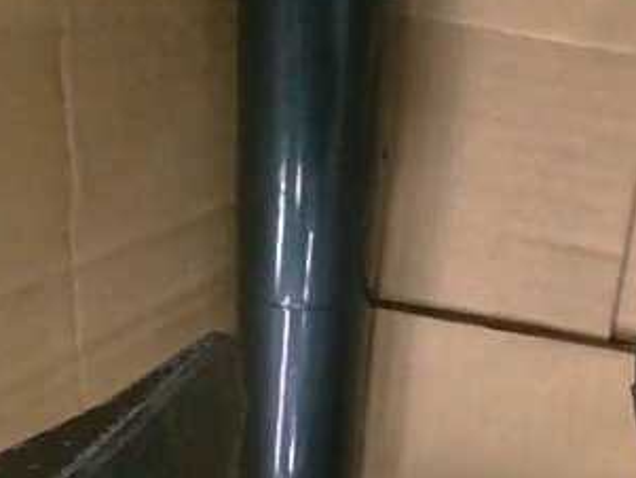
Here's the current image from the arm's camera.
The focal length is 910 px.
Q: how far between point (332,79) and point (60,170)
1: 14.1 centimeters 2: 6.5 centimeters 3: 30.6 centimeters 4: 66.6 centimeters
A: 2: 6.5 centimeters
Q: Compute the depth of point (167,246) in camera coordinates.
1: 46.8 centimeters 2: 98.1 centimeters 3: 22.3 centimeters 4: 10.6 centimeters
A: 3: 22.3 centimeters
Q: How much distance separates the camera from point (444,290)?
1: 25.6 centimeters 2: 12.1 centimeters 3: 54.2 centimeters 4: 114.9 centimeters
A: 1: 25.6 centimeters
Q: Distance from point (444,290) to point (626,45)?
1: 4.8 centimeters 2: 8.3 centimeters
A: 2: 8.3 centimeters
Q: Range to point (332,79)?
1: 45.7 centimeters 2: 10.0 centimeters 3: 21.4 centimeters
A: 3: 21.4 centimeters
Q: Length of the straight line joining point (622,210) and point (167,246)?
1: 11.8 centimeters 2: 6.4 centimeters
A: 1: 11.8 centimeters
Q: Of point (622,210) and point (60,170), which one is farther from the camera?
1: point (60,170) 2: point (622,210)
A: 2: point (622,210)
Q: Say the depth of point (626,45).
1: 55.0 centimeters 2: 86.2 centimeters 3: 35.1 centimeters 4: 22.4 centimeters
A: 4: 22.4 centimeters
